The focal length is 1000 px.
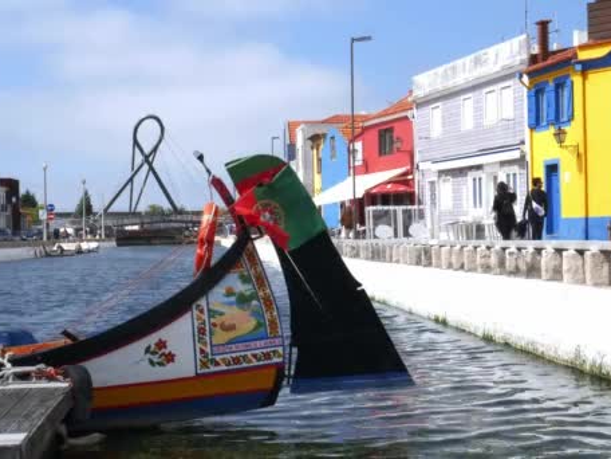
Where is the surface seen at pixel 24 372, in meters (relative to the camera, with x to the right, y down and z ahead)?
(-2.52, 1.28, 9.14)

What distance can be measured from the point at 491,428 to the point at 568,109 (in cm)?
2203

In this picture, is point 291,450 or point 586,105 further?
point 586,105

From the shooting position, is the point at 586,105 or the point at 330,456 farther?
the point at 586,105

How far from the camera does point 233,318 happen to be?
10.0 metres

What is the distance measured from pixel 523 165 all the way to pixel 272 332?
2528 centimetres

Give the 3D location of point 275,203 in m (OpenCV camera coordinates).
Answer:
(-0.30, -0.26, 10.09)

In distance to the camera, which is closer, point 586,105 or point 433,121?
point 586,105

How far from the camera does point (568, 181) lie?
31.0 m

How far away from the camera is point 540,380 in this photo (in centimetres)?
1300

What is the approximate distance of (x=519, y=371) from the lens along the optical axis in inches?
547

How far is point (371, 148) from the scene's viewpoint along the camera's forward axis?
52.1m

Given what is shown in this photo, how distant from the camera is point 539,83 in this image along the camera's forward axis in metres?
32.2

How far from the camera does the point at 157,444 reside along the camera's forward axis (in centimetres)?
999

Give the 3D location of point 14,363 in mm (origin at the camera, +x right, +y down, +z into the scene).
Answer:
(-2734, 1252, 9546)

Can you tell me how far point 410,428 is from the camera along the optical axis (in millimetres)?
10552

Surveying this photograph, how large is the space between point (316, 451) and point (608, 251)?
21.4 ft

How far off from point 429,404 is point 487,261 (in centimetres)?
884

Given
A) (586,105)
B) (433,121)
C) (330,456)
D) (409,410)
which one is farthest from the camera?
(433,121)

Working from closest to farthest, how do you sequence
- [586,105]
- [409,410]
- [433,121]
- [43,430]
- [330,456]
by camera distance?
[43,430] → [330,456] → [409,410] → [586,105] → [433,121]

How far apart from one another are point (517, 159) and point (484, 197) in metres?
2.80

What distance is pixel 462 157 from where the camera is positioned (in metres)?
37.9

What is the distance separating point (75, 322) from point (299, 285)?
1445cm
